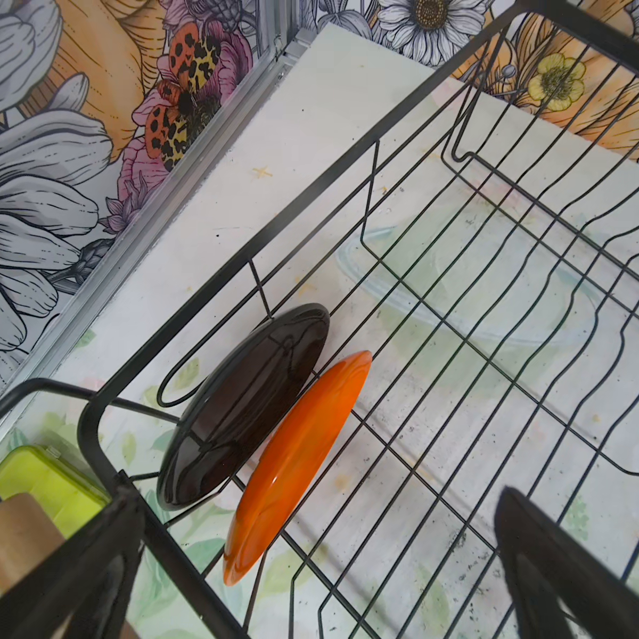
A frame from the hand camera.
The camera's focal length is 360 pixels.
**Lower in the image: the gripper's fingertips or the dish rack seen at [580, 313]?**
the gripper's fingertips

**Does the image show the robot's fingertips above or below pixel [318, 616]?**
above

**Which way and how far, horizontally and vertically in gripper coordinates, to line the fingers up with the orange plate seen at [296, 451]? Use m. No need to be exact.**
0.01 metres to the left / 0.06 metres down

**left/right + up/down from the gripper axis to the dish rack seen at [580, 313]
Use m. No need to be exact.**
0.26 metres to the right / 0.08 metres down

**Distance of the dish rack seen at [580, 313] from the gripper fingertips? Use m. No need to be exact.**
0.37 metres

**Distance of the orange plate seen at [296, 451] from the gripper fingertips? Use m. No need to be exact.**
0.10 metres

